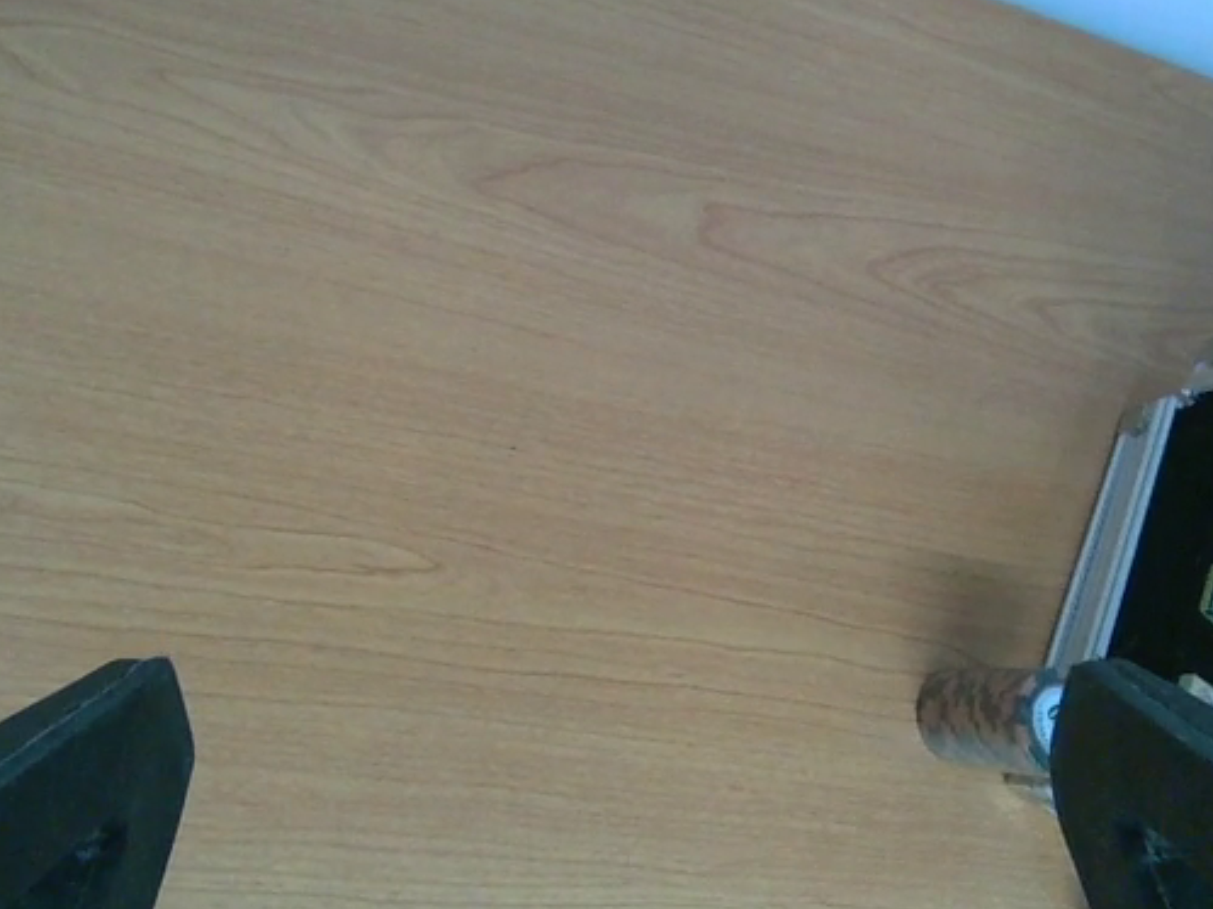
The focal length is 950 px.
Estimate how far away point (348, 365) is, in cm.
37.7
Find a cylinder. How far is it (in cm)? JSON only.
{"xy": [983, 715], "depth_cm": 36.9}
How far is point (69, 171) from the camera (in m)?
0.364
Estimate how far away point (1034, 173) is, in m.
0.528
